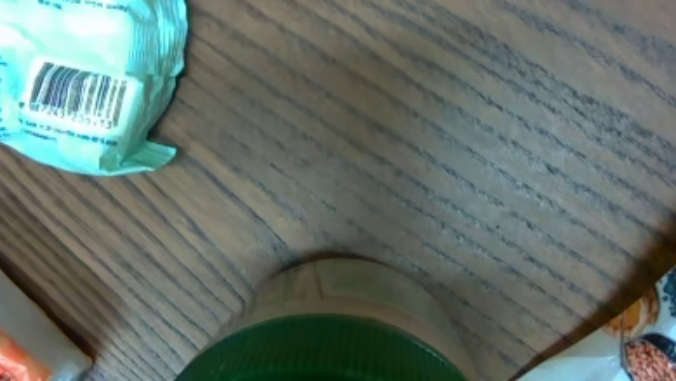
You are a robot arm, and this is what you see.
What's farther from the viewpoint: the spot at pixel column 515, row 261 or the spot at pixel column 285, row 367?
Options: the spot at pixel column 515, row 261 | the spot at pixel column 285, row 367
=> the spot at pixel column 515, row 261
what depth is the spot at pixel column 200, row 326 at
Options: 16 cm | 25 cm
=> 16 cm
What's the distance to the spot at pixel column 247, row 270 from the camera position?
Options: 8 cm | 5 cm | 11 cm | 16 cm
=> 16 cm
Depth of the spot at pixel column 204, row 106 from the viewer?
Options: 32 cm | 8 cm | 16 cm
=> 16 cm
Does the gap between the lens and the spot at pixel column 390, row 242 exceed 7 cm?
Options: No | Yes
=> Yes
